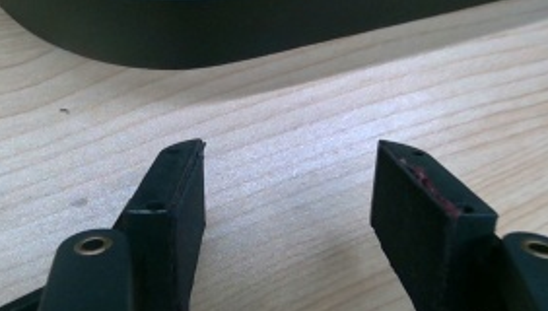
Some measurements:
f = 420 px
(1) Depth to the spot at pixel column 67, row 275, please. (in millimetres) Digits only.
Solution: 59
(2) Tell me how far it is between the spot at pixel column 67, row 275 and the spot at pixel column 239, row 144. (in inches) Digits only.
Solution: 2.9
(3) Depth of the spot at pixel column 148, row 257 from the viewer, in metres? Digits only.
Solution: 0.072
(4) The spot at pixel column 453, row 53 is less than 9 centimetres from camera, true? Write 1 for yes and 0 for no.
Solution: 0
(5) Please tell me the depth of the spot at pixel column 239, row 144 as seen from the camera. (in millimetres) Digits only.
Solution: 127
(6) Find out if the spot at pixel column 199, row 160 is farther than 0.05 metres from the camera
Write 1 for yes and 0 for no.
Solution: 1
